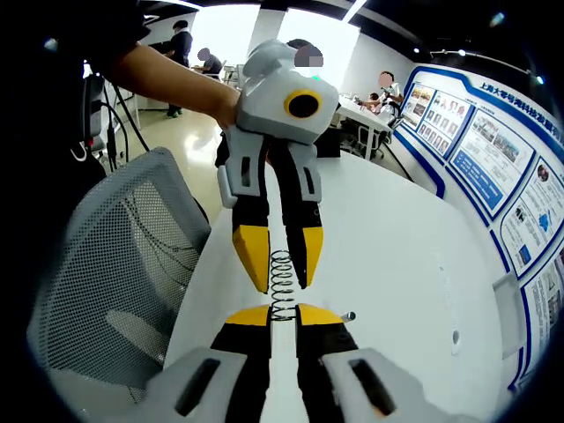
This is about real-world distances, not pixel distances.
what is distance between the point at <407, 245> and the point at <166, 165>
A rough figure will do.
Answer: Best guess: 54 centimetres.
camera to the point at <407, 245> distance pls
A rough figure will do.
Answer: It's about 41 centimetres away.
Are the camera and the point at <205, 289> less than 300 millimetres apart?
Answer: Yep.
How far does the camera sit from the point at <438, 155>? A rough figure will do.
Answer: 208 centimetres from the camera.
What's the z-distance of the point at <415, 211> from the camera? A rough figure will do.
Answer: The depth is 54 centimetres.
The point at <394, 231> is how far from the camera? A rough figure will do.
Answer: It's 43 centimetres away.
